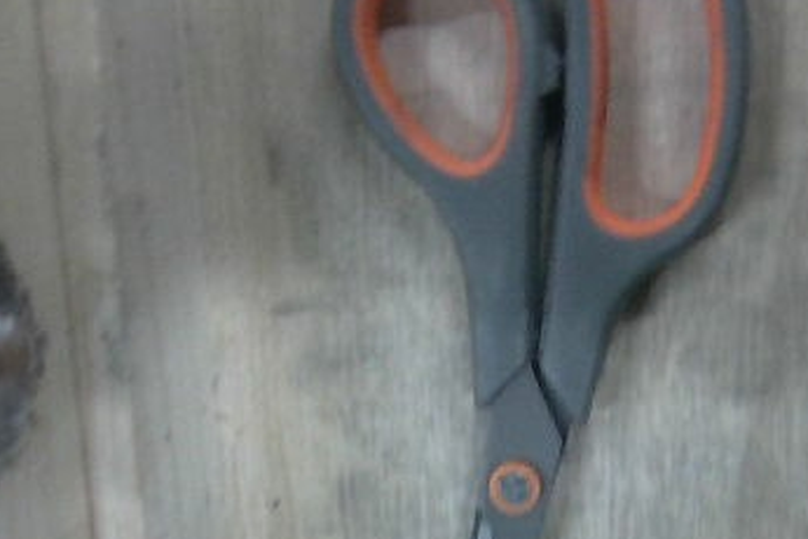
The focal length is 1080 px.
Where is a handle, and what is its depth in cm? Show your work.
Position in the image: (607, 249)
Opposite edges: (562, 139), (738, 145)
Apparent span = √((738 − 562)² + (145 − 139)²) = 176 px
True span ≈ 3.2 cm
Distance from the camera = focal length × true span / apparent span = 1080 × 3.2 / 176 = 19.6 cm
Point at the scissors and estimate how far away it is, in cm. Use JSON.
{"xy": [539, 324], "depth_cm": 21.1}
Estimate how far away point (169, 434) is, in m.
0.213
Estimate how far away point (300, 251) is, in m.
0.217
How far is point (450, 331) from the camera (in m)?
0.218
